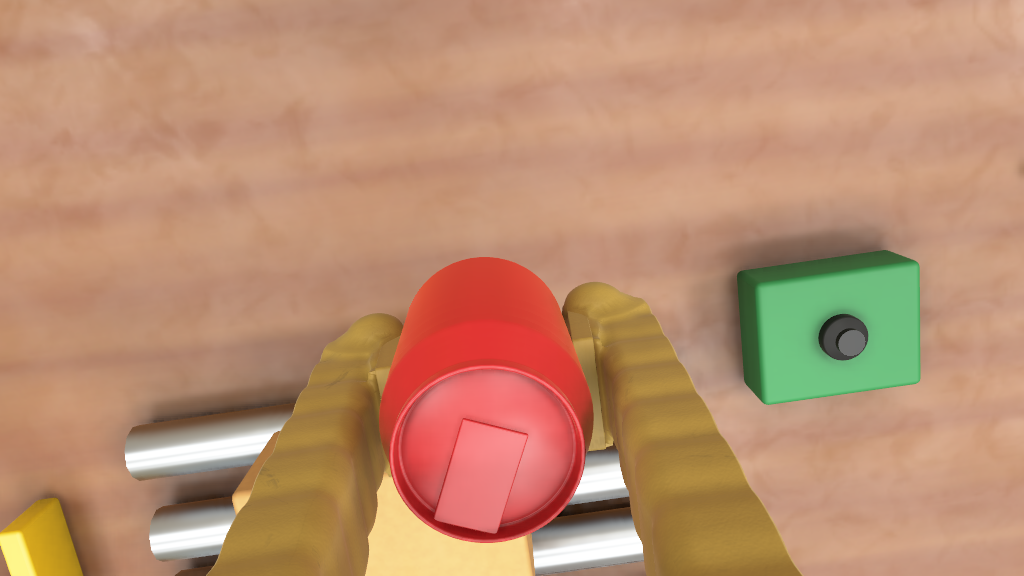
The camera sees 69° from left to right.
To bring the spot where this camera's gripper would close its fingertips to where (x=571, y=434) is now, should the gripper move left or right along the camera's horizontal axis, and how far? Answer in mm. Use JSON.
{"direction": "right", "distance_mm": 18}

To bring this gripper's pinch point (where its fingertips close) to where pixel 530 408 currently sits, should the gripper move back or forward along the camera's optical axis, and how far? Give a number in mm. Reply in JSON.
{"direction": "back", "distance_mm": 81}

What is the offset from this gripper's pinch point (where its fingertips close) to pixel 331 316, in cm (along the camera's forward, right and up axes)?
(25.2, -11.1, 0.6)

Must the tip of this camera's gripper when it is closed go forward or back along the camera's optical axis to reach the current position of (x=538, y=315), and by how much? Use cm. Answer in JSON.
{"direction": "back", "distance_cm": 5.8}

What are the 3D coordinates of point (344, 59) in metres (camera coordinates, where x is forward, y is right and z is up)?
(0.446, -0.100, 0.137)

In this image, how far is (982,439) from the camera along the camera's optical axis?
1.696ft

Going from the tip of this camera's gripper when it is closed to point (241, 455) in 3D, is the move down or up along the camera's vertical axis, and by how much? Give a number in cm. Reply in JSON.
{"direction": "down", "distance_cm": 8.1}

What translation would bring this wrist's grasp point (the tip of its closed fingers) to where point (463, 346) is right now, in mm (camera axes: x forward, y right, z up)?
(-80, -4, 12)

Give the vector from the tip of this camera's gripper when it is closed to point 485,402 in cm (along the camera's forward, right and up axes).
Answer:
(-8.2, 0.1, 0.1)

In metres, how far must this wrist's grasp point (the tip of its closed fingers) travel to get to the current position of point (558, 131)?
0.259

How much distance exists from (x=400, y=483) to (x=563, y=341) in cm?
4.8

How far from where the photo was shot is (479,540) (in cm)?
15.5

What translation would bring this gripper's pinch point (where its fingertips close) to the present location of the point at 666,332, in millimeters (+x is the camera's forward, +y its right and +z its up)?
(260, 108, -5)

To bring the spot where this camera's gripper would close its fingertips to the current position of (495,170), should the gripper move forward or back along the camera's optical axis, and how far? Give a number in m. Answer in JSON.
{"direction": "forward", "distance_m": 0.232}

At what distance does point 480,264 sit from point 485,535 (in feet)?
0.260

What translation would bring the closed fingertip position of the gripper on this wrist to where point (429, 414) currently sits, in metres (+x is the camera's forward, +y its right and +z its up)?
(-0.082, -0.011, -0.001)

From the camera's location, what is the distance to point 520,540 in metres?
0.397

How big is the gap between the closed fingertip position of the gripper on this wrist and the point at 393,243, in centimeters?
25.6

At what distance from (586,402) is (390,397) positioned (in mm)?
42

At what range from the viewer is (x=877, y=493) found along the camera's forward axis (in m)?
0.525
